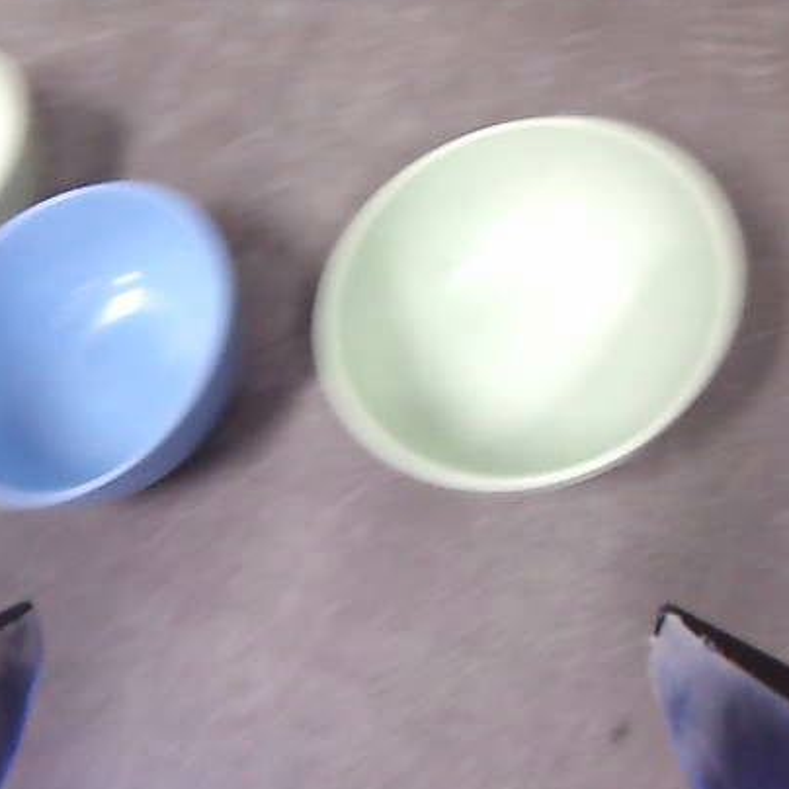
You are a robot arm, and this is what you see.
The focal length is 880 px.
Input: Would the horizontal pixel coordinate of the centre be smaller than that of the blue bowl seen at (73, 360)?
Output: no
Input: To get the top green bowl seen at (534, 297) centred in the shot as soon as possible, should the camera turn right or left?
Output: right
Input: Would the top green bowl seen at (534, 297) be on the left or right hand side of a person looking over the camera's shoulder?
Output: right
